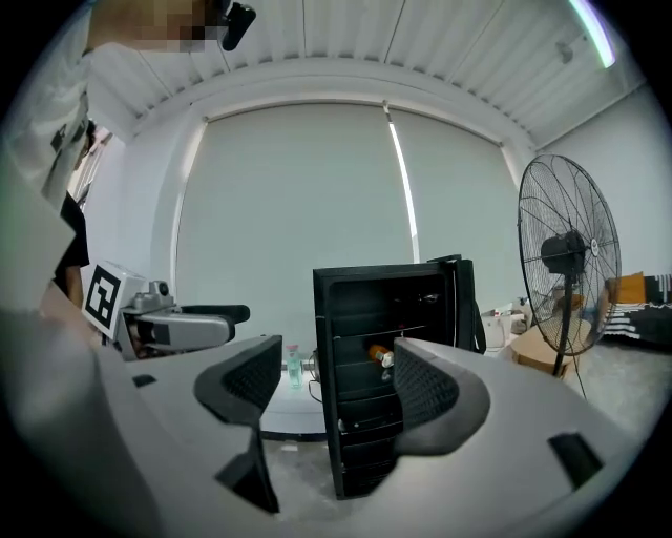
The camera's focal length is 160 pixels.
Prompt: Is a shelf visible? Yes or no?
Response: yes

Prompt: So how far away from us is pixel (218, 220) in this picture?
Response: The photo places pixel (218, 220) at a depth of 0.949 m.

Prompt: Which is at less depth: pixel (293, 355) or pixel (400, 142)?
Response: Of the two, pixel (293, 355) and pixel (400, 142), the one nearest the camera is pixel (293, 355).

